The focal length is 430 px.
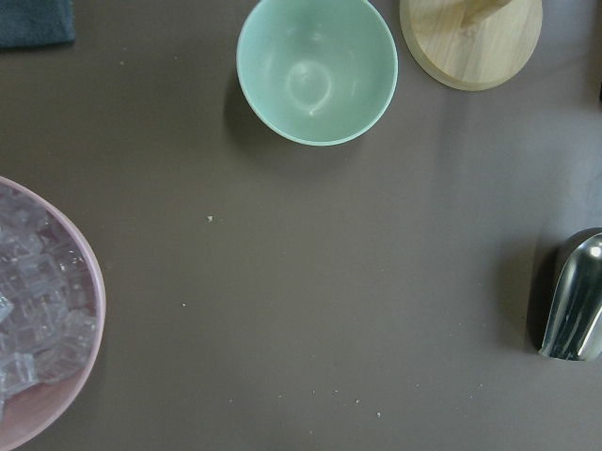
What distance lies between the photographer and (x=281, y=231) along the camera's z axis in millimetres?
411

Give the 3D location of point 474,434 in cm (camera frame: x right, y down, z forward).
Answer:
(18.0, 22.0, 45.3)

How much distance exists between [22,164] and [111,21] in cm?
14.6

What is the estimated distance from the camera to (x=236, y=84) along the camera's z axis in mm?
398

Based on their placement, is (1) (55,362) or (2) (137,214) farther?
(2) (137,214)

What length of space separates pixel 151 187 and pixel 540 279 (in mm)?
403

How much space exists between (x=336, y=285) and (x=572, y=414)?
0.306 m

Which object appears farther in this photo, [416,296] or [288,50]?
[416,296]

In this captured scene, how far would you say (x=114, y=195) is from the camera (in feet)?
1.260

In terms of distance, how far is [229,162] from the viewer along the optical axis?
0.400 metres

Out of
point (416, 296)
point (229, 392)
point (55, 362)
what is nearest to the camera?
point (55, 362)

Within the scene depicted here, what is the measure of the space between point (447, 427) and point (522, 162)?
0.286 m

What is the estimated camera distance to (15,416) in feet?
1.011

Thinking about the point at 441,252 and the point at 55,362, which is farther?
the point at 441,252

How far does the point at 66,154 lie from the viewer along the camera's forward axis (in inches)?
14.81

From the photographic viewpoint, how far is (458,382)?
1.470 feet

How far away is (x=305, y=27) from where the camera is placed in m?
0.383

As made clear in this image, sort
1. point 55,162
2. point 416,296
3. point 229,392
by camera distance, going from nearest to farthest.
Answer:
1. point 55,162
2. point 229,392
3. point 416,296

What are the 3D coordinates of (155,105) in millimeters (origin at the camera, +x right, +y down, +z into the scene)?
(-130, -106, 387)

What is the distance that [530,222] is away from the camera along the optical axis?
1.493 ft

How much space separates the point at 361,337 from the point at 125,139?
0.945 feet

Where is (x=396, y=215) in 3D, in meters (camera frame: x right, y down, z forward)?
(0.093, -0.008, 0.430)

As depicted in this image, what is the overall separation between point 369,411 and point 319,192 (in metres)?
0.223
